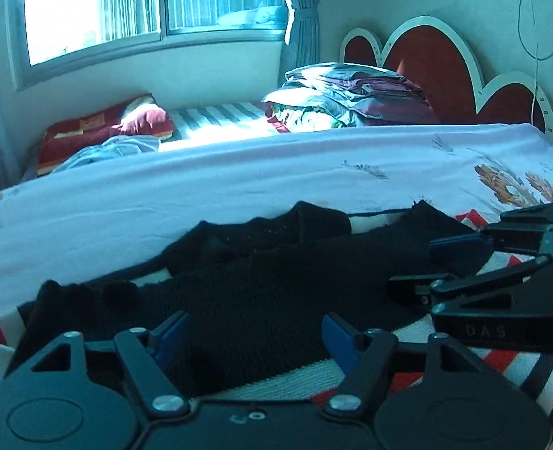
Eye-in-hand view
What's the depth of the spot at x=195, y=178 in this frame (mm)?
Around 329 millimeters.
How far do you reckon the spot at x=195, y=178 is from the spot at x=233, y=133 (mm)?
They're about 997 millimeters apart.
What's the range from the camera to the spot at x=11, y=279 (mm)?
That's 187 millimeters.
